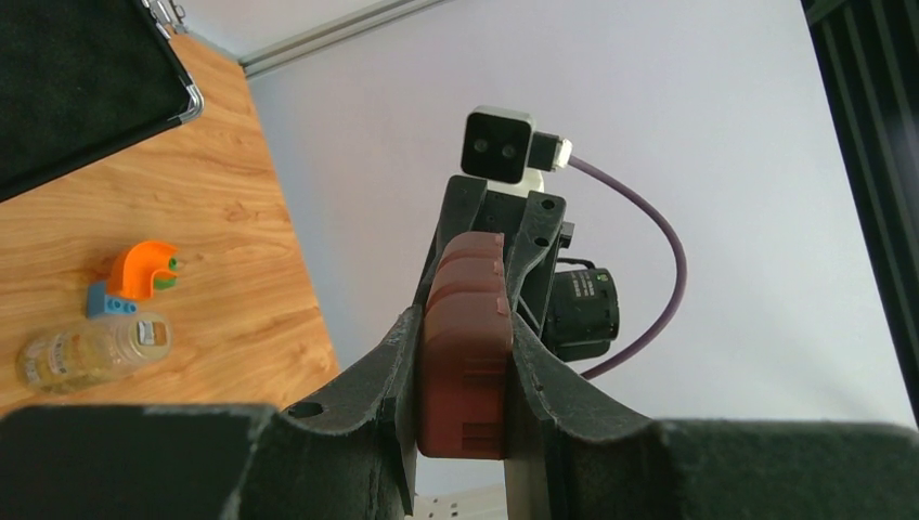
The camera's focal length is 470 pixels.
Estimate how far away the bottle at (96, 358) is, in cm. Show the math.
Actual size ≈ 4.7 cm
Opposite edges: (86, 322), (103, 381)
Size in the image = √((103 − 86)² + (381 − 322)²) = 61 px
Depth = focal length × actual size ÷ size in the image = 470 × 4.7 ÷ 61 = 36.2 cm
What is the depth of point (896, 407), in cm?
78.4
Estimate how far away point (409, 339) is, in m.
0.113
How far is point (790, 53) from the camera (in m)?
0.766
